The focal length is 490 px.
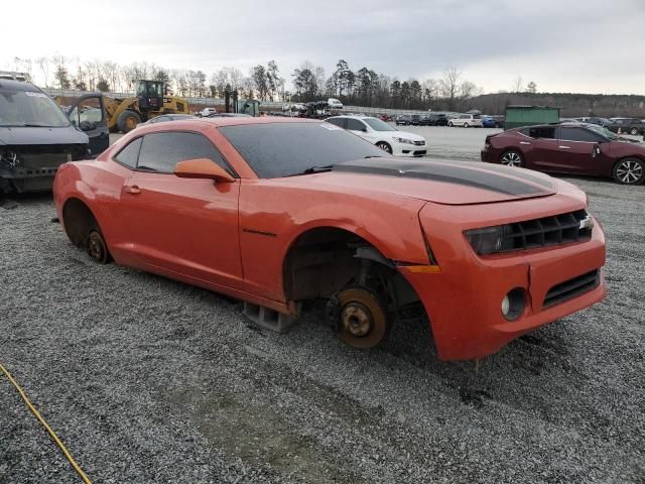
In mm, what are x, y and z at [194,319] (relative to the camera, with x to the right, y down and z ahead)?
(-923, 554, 3518)

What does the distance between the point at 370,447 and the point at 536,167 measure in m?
11.6

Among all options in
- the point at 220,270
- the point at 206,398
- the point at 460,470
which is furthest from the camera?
the point at 220,270

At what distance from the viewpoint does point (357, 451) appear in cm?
216

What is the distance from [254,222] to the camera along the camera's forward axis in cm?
297

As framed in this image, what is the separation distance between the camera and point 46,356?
2975mm

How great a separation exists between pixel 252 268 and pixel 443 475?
5.29 feet

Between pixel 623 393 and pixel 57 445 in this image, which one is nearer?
pixel 57 445

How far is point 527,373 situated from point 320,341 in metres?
1.25

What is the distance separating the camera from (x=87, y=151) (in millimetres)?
8492

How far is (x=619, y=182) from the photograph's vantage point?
11242 mm

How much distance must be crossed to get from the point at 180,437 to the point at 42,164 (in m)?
6.99

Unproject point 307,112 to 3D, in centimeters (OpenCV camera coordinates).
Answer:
(-103, -910, 3441)

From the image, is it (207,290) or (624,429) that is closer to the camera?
(624,429)

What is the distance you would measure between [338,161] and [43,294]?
8.61 feet

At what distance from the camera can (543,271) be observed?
2363 mm

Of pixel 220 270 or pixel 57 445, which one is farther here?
pixel 220 270

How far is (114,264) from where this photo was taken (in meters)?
4.75

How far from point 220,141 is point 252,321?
1.27 meters

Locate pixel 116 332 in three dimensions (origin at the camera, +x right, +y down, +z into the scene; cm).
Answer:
(-139, 61, 331)

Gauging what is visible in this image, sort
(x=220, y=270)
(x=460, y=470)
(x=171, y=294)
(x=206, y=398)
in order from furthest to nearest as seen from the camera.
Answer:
(x=171, y=294) > (x=220, y=270) > (x=206, y=398) > (x=460, y=470)

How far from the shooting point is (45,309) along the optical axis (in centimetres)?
368

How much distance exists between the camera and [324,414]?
2420 millimetres
